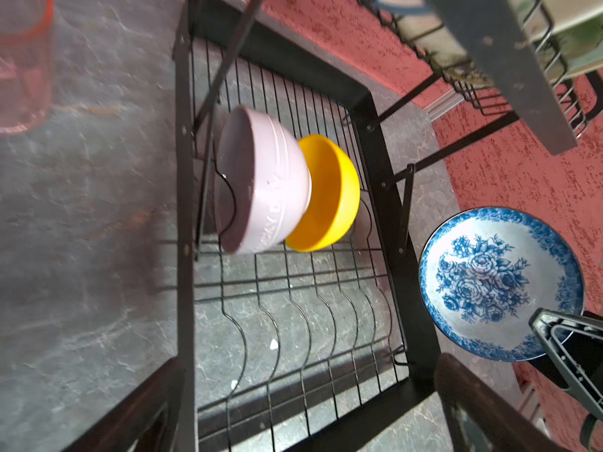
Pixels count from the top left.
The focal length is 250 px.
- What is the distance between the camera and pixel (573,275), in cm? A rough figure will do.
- 20 centimeters, roughly.
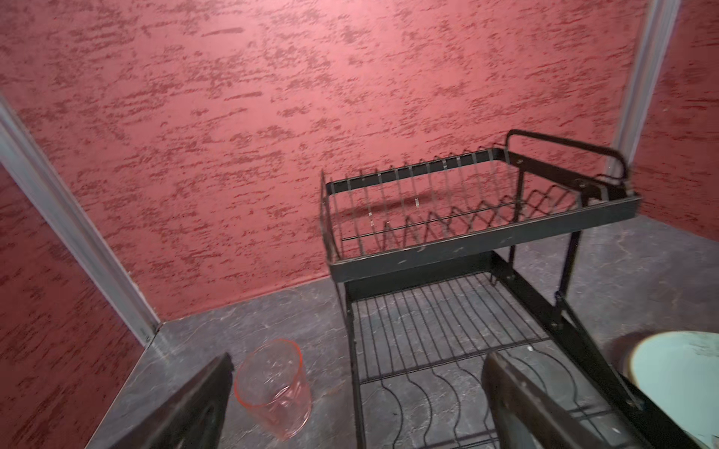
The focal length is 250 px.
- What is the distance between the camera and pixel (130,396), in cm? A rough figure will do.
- 42 centimeters, roughly.
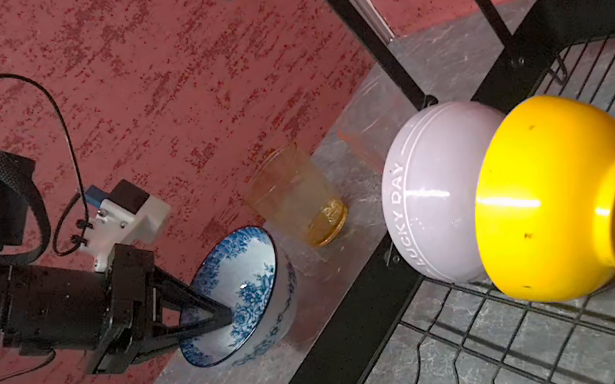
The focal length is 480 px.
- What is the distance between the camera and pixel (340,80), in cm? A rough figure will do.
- 87 centimeters, roughly.
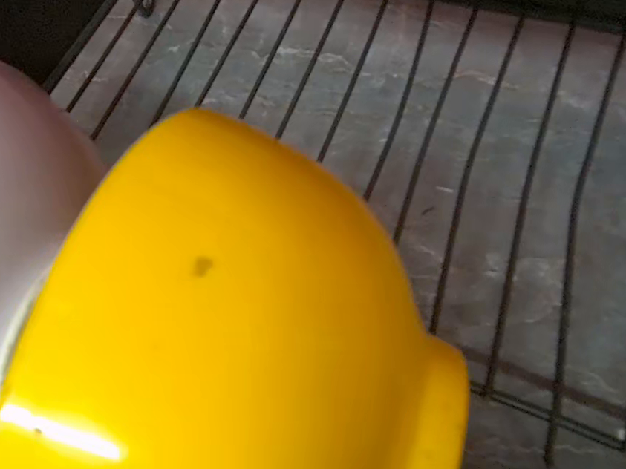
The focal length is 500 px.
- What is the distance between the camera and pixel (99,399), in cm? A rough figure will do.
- 5 centimeters, roughly.
